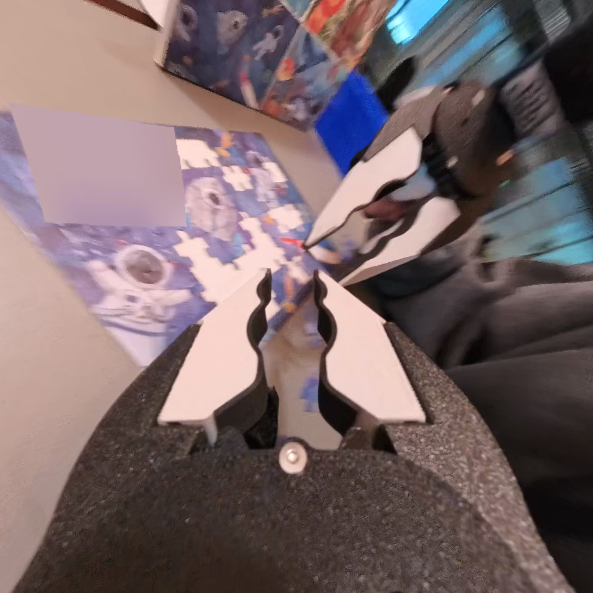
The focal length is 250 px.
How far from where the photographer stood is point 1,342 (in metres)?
0.11

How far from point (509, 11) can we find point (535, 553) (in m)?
6.69

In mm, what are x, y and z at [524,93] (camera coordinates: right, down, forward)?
(136, -122, 149)

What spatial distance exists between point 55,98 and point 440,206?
0.903ft

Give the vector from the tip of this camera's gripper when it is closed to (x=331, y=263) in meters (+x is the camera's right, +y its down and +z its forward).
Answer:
(0.050, -0.032, 0.204)

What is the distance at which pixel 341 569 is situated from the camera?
1.51 inches

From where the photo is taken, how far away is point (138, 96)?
221mm

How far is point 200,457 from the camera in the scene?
0.05m

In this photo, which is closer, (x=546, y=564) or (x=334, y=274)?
(x=546, y=564)

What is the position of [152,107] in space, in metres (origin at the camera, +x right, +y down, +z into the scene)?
(-0.132, -0.173, 0.228)

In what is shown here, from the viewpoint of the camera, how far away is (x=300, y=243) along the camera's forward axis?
31.9 centimetres

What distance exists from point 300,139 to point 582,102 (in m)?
0.40

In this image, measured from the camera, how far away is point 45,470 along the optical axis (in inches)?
4.16

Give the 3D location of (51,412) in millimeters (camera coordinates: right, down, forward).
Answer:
(-111, 53, 113)

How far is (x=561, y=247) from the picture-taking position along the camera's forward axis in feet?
15.40

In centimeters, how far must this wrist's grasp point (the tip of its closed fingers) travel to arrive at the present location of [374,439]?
10.4

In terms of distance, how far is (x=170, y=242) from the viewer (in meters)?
0.19

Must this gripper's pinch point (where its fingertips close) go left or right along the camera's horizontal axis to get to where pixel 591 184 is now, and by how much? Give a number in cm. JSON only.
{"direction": "right", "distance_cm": 485.9}

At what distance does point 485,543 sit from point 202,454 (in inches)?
2.07

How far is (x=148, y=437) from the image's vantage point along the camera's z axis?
59 millimetres

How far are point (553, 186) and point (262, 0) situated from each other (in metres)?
6.39

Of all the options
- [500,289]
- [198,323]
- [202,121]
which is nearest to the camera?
[198,323]

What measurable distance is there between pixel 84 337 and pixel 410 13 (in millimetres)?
6851

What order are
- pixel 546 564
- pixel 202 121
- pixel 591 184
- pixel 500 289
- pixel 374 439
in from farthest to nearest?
pixel 591 184 > pixel 500 289 > pixel 202 121 > pixel 374 439 > pixel 546 564

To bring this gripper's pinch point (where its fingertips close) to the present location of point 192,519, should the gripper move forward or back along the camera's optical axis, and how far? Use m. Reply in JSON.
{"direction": "back", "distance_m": 0.110}

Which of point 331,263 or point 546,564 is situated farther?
point 331,263

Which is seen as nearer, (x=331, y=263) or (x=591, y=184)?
(x=331, y=263)
